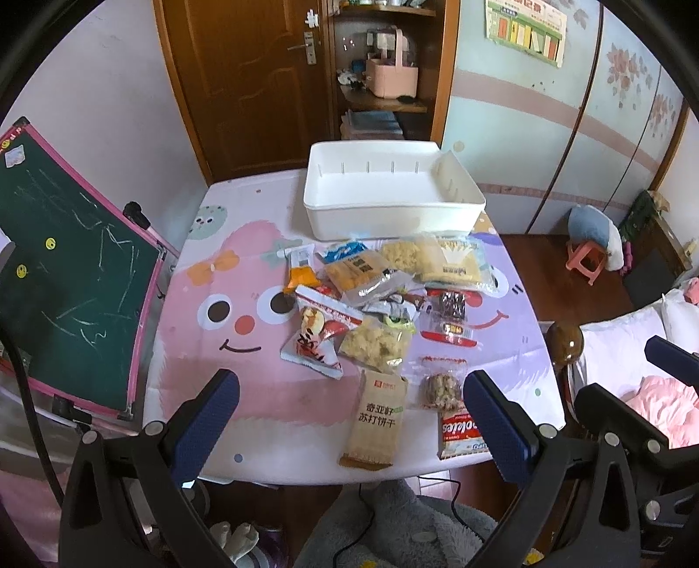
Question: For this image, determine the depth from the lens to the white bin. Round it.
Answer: Roughly 43 centimeters.

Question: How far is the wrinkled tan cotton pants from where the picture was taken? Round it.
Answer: No wrinkled tan cotton pants in view.

